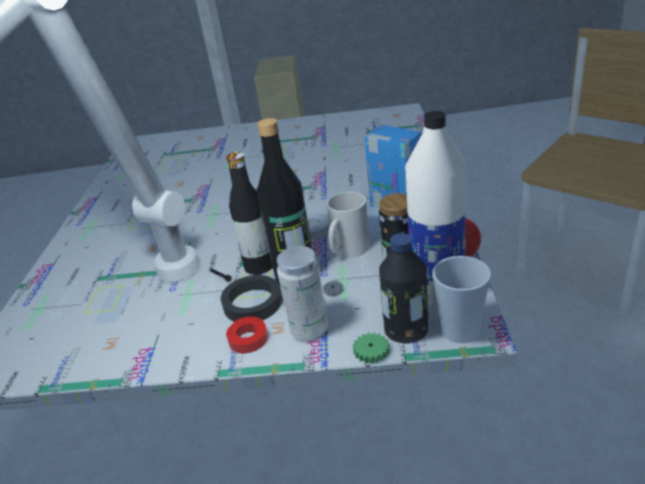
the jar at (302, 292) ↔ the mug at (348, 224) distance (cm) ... 23.2
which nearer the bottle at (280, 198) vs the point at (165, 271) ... bottle at (280, 198)
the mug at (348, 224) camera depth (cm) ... 105.3
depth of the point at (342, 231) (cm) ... 106.4
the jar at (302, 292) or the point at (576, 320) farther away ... point at (576, 320)
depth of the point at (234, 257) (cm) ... 114.3
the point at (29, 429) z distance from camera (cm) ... 193.8
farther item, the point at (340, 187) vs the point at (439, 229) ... point at (340, 187)
